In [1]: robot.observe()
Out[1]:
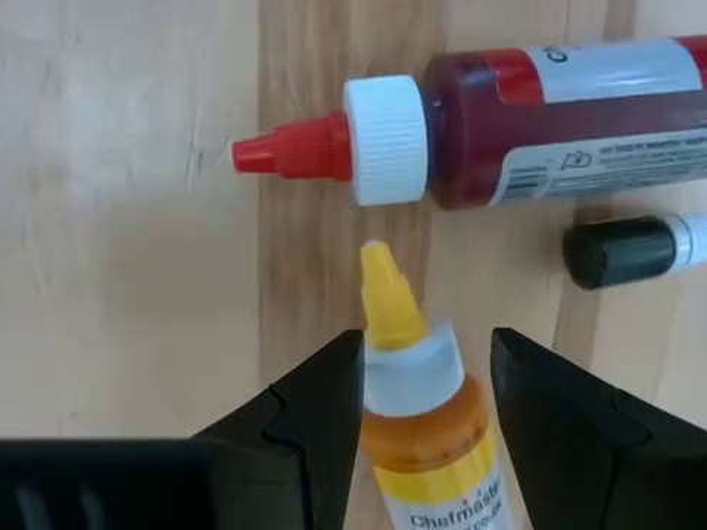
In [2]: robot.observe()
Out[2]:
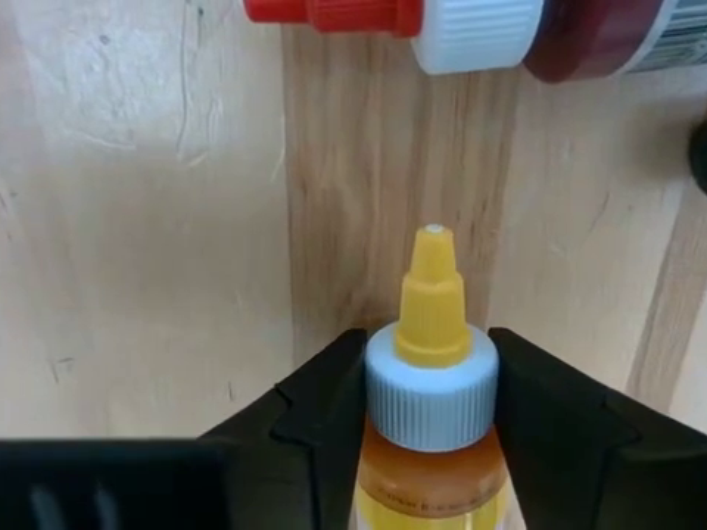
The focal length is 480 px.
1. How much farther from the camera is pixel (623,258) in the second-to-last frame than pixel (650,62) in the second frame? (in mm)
54 millimetres
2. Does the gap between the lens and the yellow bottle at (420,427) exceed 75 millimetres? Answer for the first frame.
yes
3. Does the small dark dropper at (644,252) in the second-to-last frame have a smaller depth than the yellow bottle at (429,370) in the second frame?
no
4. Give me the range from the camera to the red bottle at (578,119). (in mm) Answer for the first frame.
about 93 millimetres
